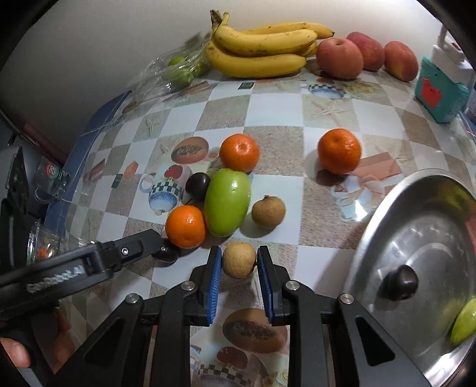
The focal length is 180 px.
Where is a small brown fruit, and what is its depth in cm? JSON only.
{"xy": [239, 260], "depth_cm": 11.0}
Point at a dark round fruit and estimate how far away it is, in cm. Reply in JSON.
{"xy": [198, 186], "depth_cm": 16.4}
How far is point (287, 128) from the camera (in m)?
0.180
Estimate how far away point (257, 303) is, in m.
0.130
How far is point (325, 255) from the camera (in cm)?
12.9
